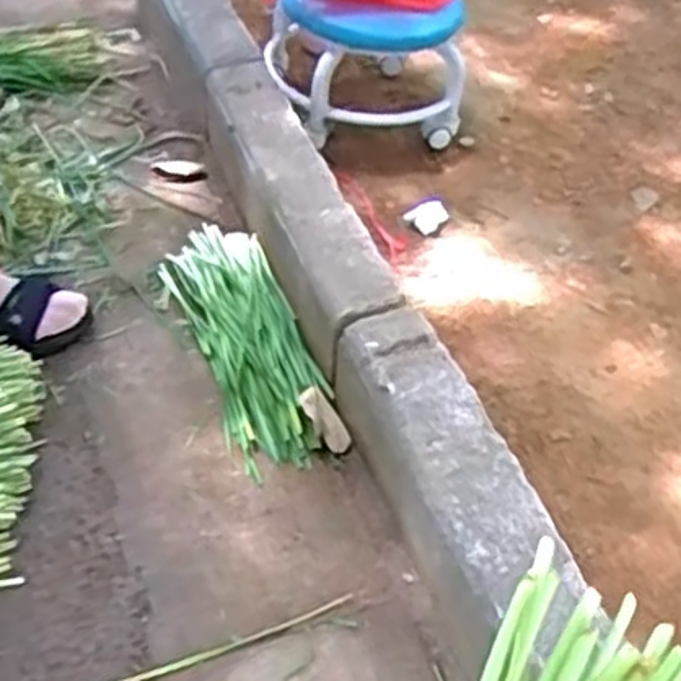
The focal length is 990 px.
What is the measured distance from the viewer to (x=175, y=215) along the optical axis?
1.293m

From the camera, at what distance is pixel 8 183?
1.305 meters

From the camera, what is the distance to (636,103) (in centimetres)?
154.9

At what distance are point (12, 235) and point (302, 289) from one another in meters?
0.418

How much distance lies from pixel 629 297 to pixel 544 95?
459 millimetres

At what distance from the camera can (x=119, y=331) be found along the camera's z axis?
45.58 inches

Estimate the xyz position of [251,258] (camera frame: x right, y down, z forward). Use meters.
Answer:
(-0.109, -0.099, 1.213)

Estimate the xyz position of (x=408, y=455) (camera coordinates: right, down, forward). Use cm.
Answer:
(6.1, 10.5, 89.4)

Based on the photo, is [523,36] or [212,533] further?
[523,36]

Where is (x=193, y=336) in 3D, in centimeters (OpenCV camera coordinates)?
(-17.1, -0.4, 114.3)

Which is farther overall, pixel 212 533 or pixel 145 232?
pixel 145 232

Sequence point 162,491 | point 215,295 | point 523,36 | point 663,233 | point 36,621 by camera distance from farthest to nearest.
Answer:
point 523,36, point 663,233, point 215,295, point 162,491, point 36,621

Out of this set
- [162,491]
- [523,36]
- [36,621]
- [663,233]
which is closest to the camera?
[36,621]

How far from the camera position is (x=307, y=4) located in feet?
4.201

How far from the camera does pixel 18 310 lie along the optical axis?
3.635ft

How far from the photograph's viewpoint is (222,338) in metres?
1.130

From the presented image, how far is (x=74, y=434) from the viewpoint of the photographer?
3.400 ft

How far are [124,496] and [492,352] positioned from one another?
1.467 feet

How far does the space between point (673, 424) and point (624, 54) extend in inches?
31.56

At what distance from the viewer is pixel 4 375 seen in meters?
1.011

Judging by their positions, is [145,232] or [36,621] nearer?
[36,621]

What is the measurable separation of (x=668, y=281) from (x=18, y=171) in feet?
2.848

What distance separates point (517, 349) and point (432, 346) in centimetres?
20.0
